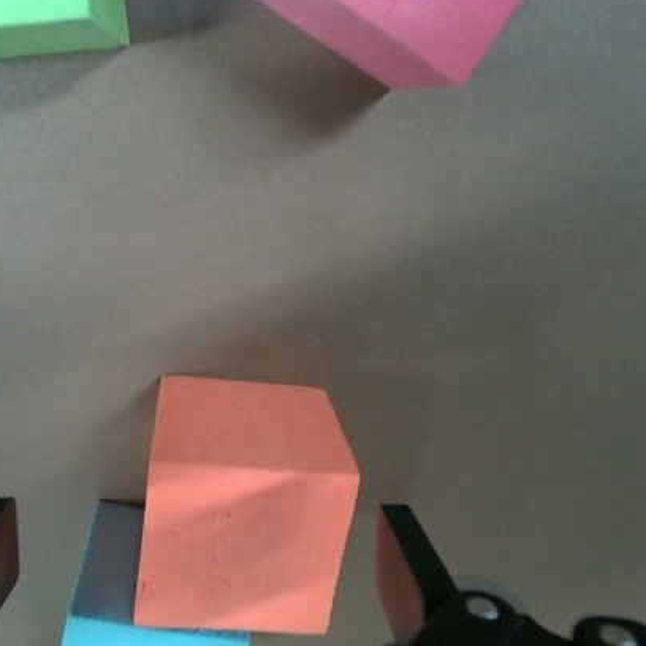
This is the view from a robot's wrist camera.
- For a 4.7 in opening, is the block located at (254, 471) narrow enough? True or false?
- True.
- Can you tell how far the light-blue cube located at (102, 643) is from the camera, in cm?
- 19.1 cm.
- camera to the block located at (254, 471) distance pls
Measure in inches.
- 6.9 in.
